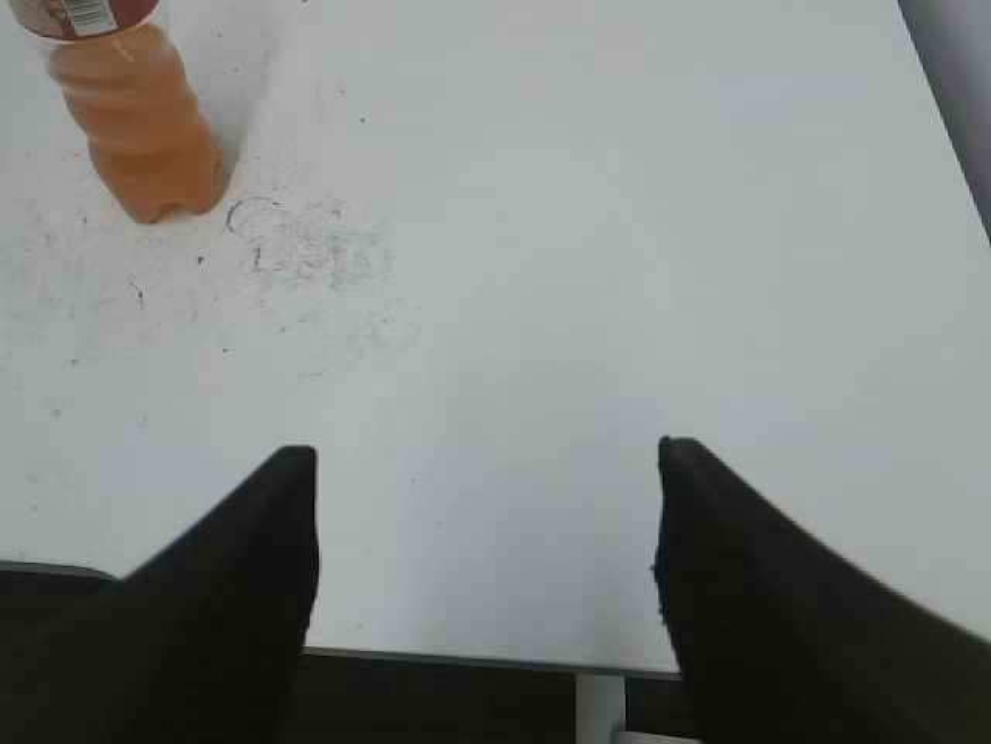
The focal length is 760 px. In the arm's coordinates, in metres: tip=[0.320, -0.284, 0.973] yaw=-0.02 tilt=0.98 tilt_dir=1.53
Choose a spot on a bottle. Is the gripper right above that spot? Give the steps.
Bottle: at (115, 62)
Going straight down, the gripper lands at: (470, 689)
Offset right in the picture: about -0.148 m
Offset up in the picture: about 0.224 m
Picture right, in the arm's axes = (cos(yaw), sin(yaw)) = (cos(-0.02), sin(-0.02)) = (1.000, -0.020)
Picture up, in the arm's axes = (-sin(yaw), cos(yaw)) = (0.020, 1.000)
Move = offset right * picture right + offset up * picture up = -0.148 * (1.000, -0.020) + 0.224 * (0.020, 1.000) = (-0.144, 0.227) m
Goal = tip + move = (0.320, -0.284) + (-0.144, 0.227) = (0.176, -0.057) m
Length of the move = sqrt((-0.144)^2 + 0.227^2) = 0.269 m
Lined up (within 0.02 m)? 0.269 >= 0.02, so no
